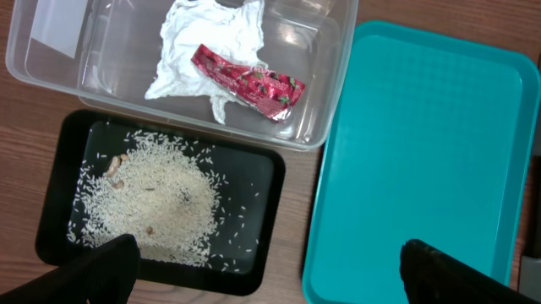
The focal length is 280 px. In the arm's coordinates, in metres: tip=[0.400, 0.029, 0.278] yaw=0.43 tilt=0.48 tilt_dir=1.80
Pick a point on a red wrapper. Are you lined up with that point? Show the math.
Red wrapper: pixel (271, 91)
Going straight down, the gripper lands at: (248, 180)
Offset right in the image ≈ 0.026 m
Offset up in the image ≈ 0.112 m
Image right, in the arm's axes = (cos(yaw), sin(yaw)) = (cos(0.43), sin(0.43)) = (0.909, 0.417)
Image up, in the arm's axes = (-sin(yaw), cos(yaw)) = (-0.417, 0.909)
Move = offset right · image right + offset up · image up = 0.026 · (0.909, 0.417) + 0.112 · (-0.417, 0.909) = (-0.023, 0.113) m
Target = tip + move = (0.400, 0.029) + (-0.023, 0.113) = (0.377, 0.142) m
Distance to move = √((-0.023)² + 0.113²) = 0.115 m
Lined up (within 0.02 m)? 0.115 ≥ 0.02, so no
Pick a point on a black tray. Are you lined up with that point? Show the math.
Black tray: pixel (252, 165)
Going straight down, the gripper lands at: (248, 180)
Offset right in the image ≈ 0.004 m
Offset up in the image ≈ 0.019 m
Image right, in the arm's axes = (cos(yaw), sin(yaw)) = (cos(0.43), sin(0.43)) = (0.909, 0.417)
Image up, in the arm's axes = (-sin(yaw), cos(yaw)) = (-0.417, 0.909)
Move = offset right · image right + offset up · image up = 0.004 · (0.909, 0.417) + 0.019 · (-0.417, 0.909) = (-0.004, 0.019) m
Target = tip + move = (0.400, 0.029) + (-0.004, 0.019) = (0.396, 0.048) m
Distance to move = √((-0.004)² + 0.019²) = 0.019 m
Lined up (within 0.02 m)? 0.019 < 0.02, so yes
